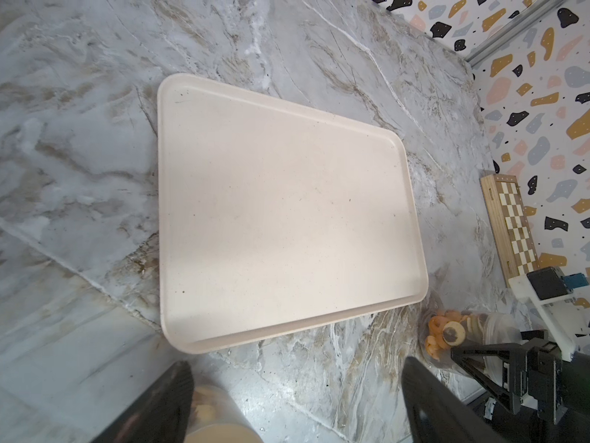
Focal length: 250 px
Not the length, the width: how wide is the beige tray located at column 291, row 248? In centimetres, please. Approximately 27.2 cm.
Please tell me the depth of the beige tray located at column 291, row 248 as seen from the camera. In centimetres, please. About 30.1 cm.
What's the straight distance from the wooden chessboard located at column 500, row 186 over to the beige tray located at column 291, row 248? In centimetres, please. Estimated: 54.5 cm.
